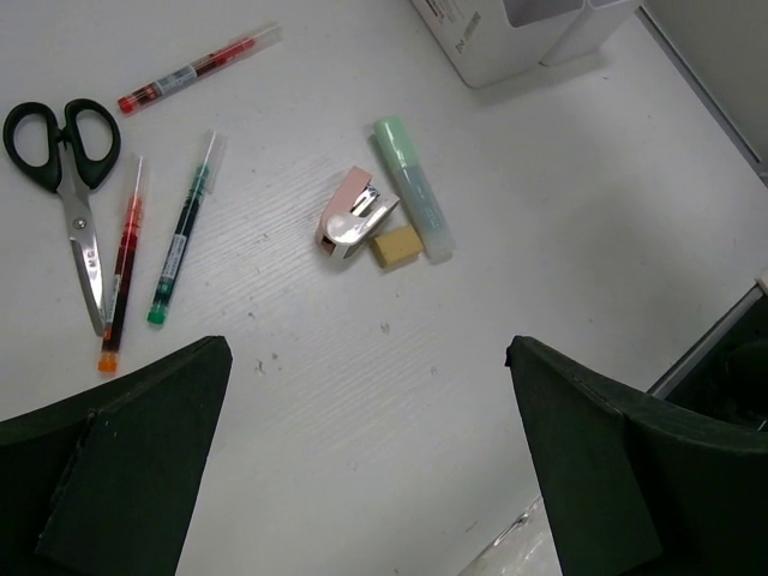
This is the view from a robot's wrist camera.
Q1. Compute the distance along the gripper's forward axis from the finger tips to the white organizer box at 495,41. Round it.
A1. 0.31 m

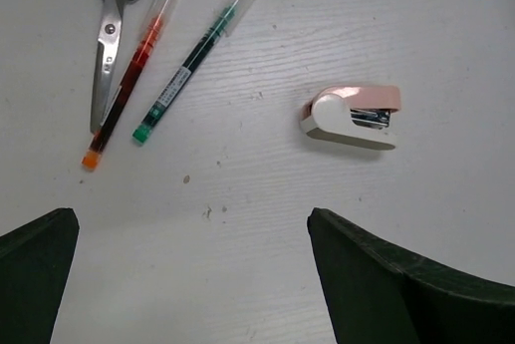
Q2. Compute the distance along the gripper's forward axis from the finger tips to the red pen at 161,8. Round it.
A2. 0.18 m

